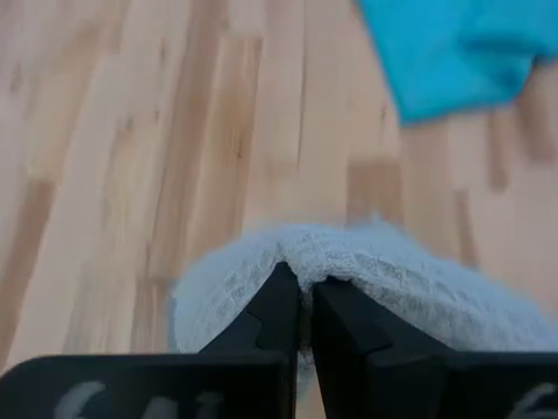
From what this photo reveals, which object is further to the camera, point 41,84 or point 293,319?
point 41,84

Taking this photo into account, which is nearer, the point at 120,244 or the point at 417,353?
the point at 417,353

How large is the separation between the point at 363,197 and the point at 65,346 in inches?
10.58

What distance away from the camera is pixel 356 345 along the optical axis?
0.203ft

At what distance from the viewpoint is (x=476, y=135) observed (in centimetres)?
34.1

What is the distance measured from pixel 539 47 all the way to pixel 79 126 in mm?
439

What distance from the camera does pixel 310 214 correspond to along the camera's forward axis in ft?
1.049

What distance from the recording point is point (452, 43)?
373 millimetres

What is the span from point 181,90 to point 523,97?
32.3 cm

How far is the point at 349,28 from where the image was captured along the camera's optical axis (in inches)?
15.41

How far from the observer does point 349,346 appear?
6.5cm

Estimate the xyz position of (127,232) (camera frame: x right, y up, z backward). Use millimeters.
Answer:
(-131, -20, -319)

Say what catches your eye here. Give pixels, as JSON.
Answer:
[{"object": "grey towel", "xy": [356, 262]}]

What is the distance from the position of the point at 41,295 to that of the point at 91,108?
0.600ft

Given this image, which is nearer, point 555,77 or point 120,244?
point 120,244

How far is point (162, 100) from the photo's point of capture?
1.205 feet

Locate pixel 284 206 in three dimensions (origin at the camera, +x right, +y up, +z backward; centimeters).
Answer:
(0.4, 0.2, -32.3)

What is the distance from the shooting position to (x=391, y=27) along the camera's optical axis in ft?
1.263
